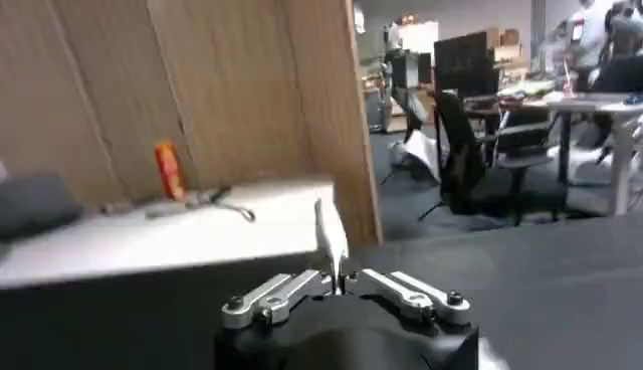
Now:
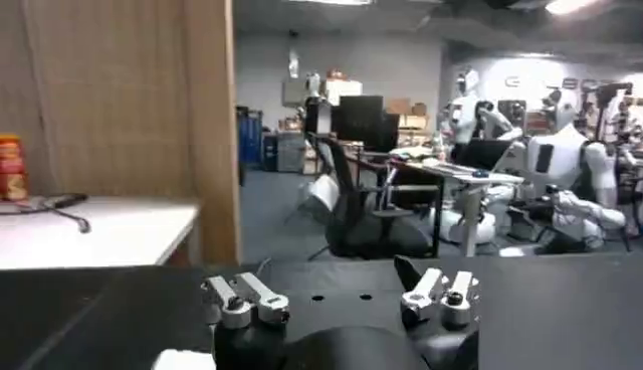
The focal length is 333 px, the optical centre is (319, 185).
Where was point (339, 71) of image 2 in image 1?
[411, 15]
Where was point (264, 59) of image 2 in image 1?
hidden
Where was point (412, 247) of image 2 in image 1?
[548, 197]
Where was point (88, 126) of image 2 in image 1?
[217, 121]
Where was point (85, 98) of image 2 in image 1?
[210, 96]
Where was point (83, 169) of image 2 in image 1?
[219, 162]
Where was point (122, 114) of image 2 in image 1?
[242, 105]
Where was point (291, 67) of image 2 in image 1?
[357, 22]
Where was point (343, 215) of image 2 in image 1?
[461, 171]
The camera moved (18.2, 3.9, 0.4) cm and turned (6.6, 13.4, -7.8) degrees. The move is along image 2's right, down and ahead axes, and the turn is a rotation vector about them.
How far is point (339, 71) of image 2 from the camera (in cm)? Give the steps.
In image 1: (411, 15)
Lens distortion: small
Corrected for the turn = (411, 15) rotated by (-6.6, -13.4, 7.8) degrees = (346, 74)
Shift in x = 346 - 339 = 7 px, too small to triangulate
Estimated depth ~ 677.7 cm
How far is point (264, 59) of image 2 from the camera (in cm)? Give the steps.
In image 1: hidden, so can't triangulate
Estimated depth ~ 667.3 cm
